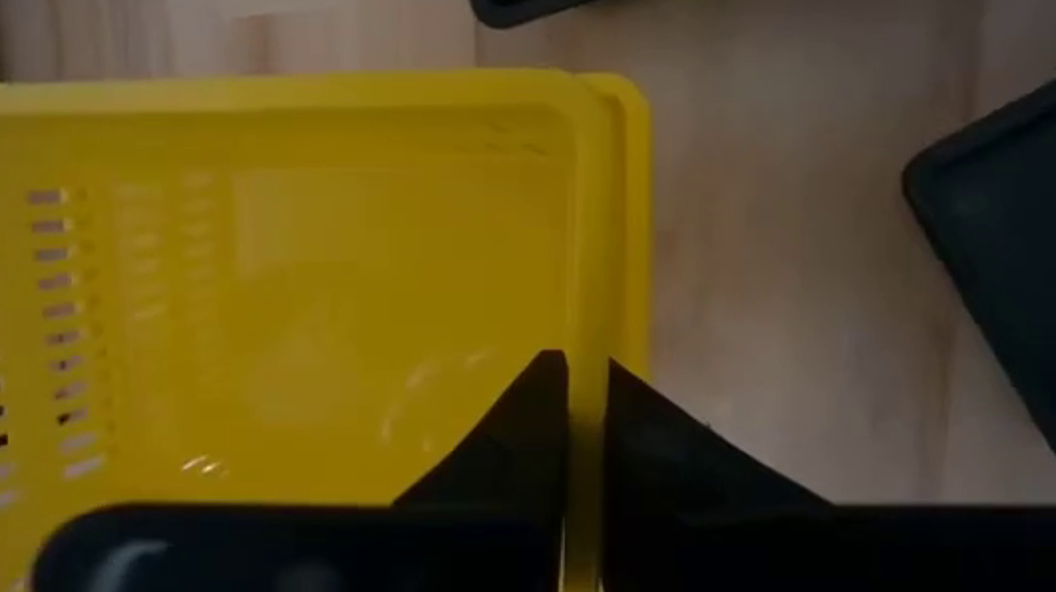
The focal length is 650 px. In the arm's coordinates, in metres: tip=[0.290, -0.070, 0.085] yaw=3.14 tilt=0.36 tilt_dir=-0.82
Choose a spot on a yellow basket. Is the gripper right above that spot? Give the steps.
Yellow basket: at (235, 277)
Going straight down, the gripper lands at: (635, 307)
Offset right in the picture ≈ -0.111 m
Offset up in the picture ≈ 0.012 m
Picture right, in the arm's axes = (cos(yaw), sin(yaw)) = (cos(3.14), sin(3.14)) = (-1.000, 0.002)
Picture up, in the arm's axes = (-sin(yaw), cos(yaw)) = (-0.002, -1.000)
Move = offset right × picture right + offset up × picture up = -0.111 × (-1.000, 0.002) + 0.012 × (-0.002, -1.000) = (0.111, -0.012) m
Goal = tip + move = (0.290, -0.070) + (0.111, -0.012) = (0.401, -0.082) m
Length of the move = √(0.111² + (-0.012)²) = 0.112 m
Lined up (within 0.02 m)? 0.112 ≥ 0.02, so no
